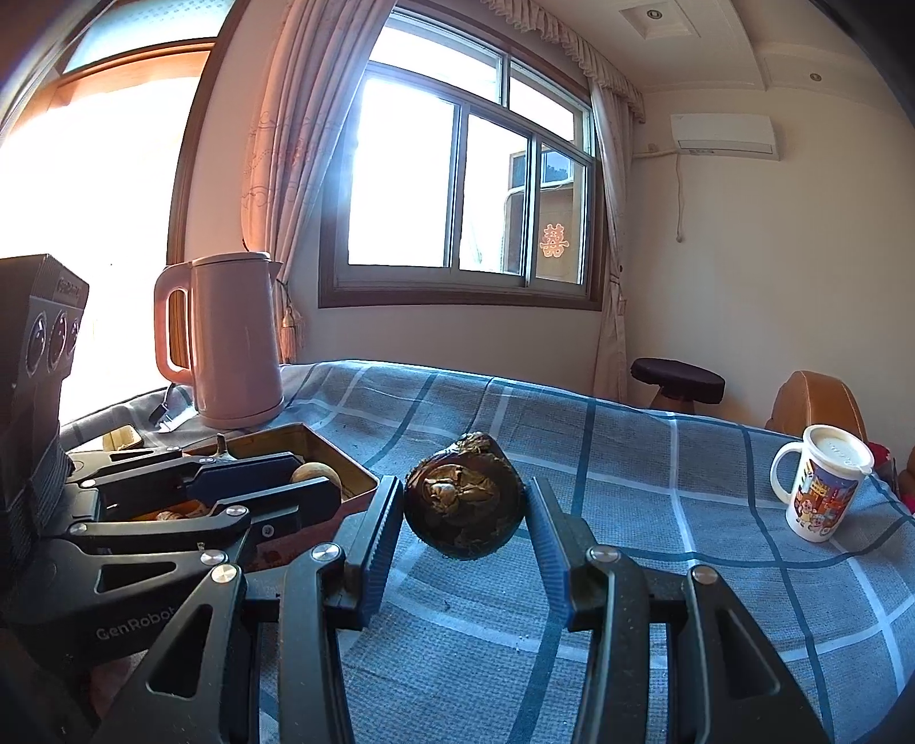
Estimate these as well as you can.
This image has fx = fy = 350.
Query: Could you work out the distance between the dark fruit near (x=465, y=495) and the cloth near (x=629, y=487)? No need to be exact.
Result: Around 28 centimeters
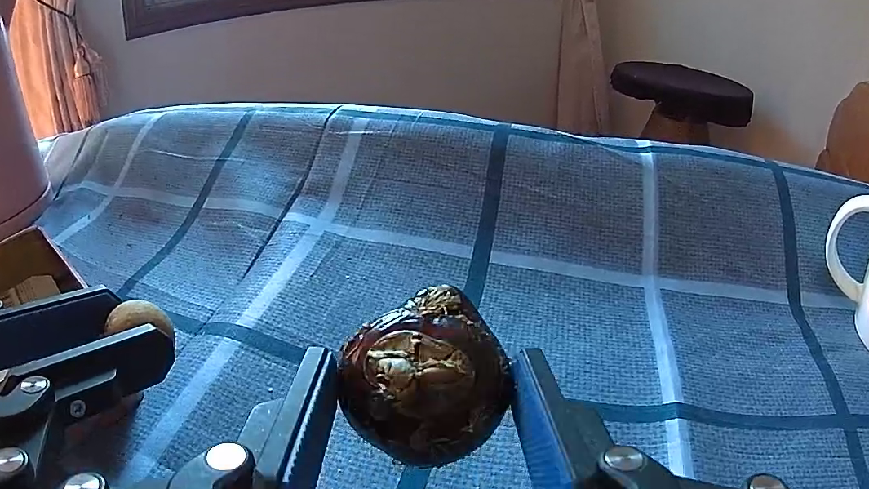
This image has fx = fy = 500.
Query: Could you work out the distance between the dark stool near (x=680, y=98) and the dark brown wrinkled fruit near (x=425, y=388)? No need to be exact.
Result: Around 188 centimeters
